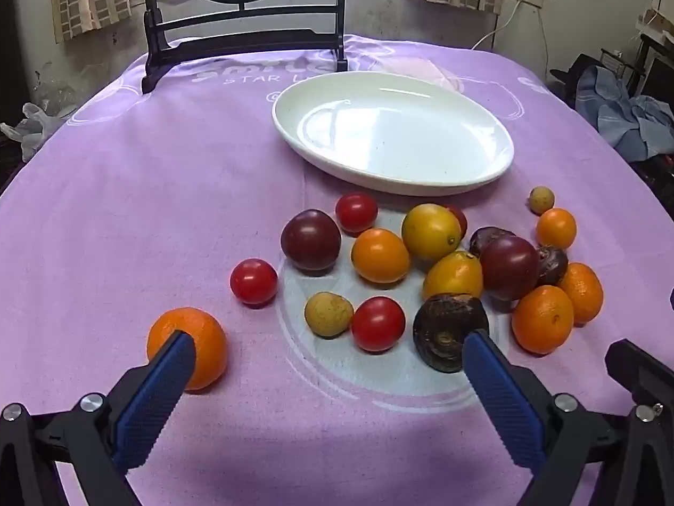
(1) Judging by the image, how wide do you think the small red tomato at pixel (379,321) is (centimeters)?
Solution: about 2.8 cm
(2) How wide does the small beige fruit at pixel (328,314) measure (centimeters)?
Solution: about 2.6 cm
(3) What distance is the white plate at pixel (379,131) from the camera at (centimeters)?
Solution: about 33.8 cm
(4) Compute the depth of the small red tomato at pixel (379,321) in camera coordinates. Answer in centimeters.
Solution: about 17.0 cm
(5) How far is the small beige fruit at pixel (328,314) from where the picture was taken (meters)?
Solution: about 0.176 m
